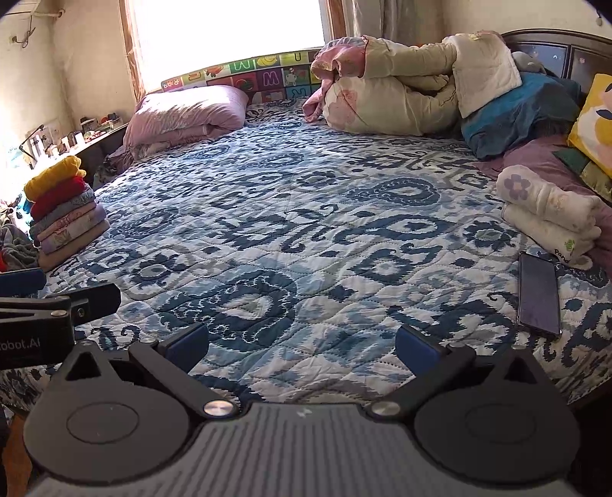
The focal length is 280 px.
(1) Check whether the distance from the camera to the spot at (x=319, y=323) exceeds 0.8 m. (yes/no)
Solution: No.
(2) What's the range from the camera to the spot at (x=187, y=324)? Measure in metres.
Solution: 0.362
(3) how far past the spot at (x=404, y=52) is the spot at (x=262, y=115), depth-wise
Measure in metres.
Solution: 0.908
